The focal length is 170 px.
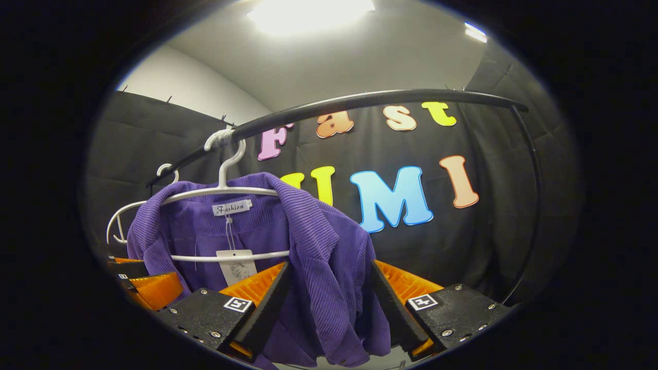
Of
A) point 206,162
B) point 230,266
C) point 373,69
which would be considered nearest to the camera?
point 230,266

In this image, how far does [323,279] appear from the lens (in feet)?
0.57

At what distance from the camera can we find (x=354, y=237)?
239 mm

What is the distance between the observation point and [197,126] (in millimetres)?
841

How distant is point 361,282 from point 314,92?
101.78 inches

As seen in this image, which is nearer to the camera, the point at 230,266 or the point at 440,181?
the point at 230,266

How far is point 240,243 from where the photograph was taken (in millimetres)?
193

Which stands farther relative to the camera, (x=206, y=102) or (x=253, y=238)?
(x=206, y=102)

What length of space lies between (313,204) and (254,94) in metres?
2.48

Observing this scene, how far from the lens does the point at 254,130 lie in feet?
0.57

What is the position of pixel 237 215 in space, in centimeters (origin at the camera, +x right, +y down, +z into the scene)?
(-12.7, 4.1, 19.9)

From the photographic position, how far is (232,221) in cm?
19.4

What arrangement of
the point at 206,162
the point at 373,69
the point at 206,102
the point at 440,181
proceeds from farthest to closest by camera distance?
the point at 373,69 > the point at 206,102 > the point at 206,162 > the point at 440,181

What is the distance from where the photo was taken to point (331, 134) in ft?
3.03

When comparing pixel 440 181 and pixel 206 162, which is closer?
pixel 440 181

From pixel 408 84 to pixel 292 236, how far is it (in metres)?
2.78

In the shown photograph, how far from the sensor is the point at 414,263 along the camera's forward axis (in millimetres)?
621

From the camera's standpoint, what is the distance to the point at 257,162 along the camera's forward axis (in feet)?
3.30

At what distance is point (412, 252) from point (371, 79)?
2.40 m

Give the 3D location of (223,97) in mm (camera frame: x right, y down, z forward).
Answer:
(-1193, -1147, 1281)

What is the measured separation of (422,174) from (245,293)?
0.83 meters

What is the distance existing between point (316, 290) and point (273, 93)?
256.5 centimetres

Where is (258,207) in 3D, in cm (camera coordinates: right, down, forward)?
(-9.8, 3.0, 21.1)
